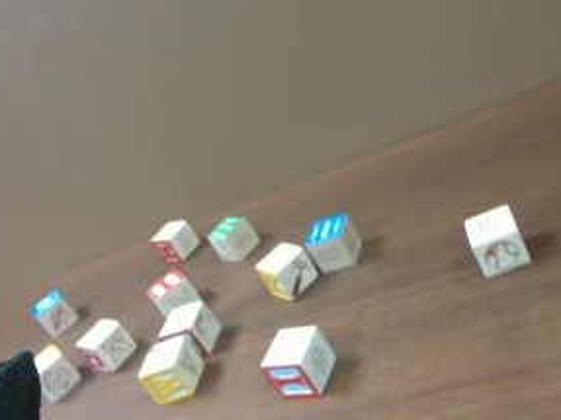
The cream cube at (x=497, y=241) and the blue-faced cube at (x=333, y=241): distance? (in centimetres)

Approx. 14 cm.

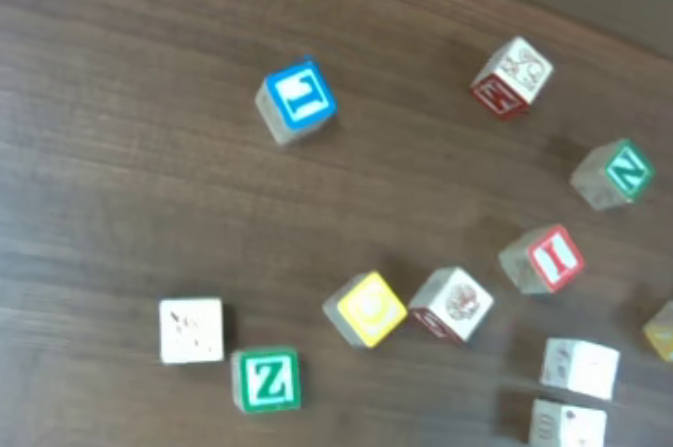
The cream cube at (x=580, y=369) and the blue-faced cube at (x=294, y=98): distance? (in centimetres)

Approx. 23 cm.

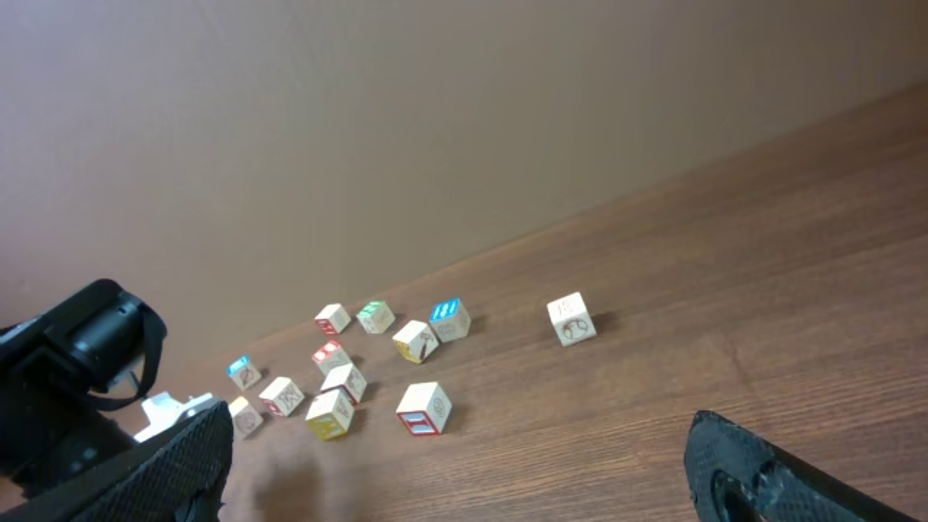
The yellow-faced cube at (x=329, y=413) and the shell-and-W cube at (x=416, y=342): distance? (in centimetres)

Approx. 11 cm.

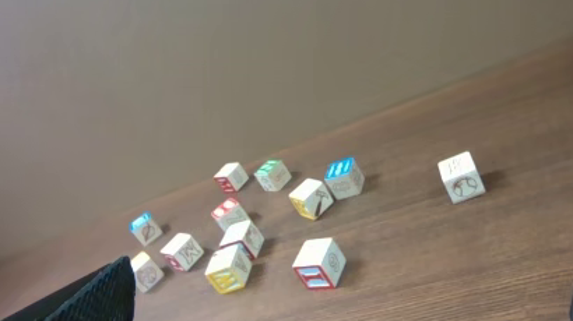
The blue-faced cube at (x=344, y=177) and the shell-and-W cube at (x=312, y=200): distance? (in centimetres)

Approx. 4 cm.

